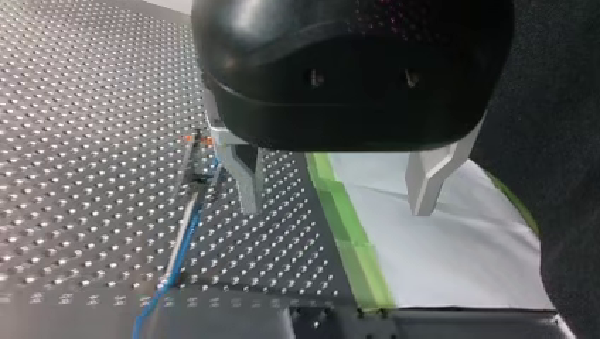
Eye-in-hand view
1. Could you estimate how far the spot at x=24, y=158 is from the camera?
435 mm
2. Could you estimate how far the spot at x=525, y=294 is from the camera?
601 mm
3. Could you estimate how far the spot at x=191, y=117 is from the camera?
599 mm
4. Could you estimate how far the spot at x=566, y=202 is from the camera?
698 mm
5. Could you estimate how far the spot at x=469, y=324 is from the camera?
514 mm
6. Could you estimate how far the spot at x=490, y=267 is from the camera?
618 mm
